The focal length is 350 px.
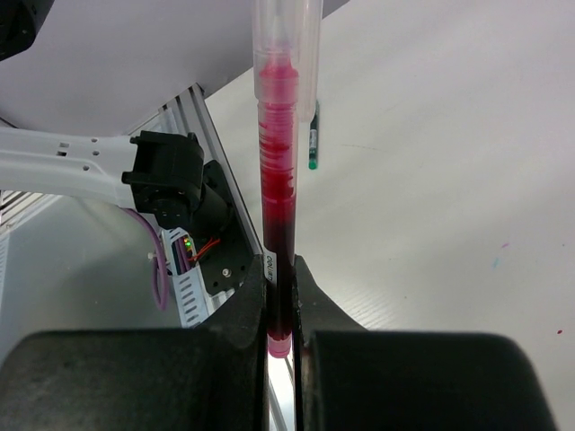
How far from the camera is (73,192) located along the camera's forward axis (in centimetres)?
34.7

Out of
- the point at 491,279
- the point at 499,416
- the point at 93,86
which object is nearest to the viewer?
the point at 499,416

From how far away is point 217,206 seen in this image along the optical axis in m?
0.430

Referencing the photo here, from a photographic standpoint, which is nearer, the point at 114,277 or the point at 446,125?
the point at 446,125

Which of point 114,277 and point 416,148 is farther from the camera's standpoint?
point 114,277

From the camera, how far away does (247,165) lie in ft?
1.645

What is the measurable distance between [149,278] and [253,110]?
29.4cm

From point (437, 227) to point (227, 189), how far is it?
272 millimetres

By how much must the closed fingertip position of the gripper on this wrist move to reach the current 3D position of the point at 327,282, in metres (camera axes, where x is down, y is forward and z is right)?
(0.050, 0.229, 0.046)

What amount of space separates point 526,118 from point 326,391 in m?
0.433

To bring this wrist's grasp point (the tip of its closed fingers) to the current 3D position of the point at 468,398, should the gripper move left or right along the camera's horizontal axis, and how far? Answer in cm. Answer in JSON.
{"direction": "right", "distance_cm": 1.8}

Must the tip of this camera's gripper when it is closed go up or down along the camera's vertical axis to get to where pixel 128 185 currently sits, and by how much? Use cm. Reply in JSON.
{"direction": "up", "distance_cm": 5.1}

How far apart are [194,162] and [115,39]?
327 mm

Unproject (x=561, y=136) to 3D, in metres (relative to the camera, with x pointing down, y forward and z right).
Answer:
(-0.080, 0.344, 0.273)

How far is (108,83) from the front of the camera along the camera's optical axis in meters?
0.591

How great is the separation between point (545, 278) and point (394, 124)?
0.756ft

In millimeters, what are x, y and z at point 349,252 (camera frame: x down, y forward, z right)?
(39, 382, 69)

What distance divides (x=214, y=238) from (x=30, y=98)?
0.411 m

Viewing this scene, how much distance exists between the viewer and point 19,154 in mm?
319

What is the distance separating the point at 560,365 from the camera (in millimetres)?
271

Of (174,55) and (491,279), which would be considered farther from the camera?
(174,55)

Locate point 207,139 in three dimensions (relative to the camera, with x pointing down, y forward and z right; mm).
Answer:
(-123, 560, -126)

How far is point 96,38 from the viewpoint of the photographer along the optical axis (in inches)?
20.99

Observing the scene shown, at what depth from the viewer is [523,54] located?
400 mm

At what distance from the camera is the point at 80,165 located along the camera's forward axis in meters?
0.331

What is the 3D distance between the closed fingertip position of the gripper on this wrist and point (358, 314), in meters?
0.228

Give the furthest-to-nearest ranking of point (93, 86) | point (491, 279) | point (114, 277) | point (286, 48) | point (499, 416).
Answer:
1. point (93, 86)
2. point (114, 277)
3. point (491, 279)
4. point (286, 48)
5. point (499, 416)
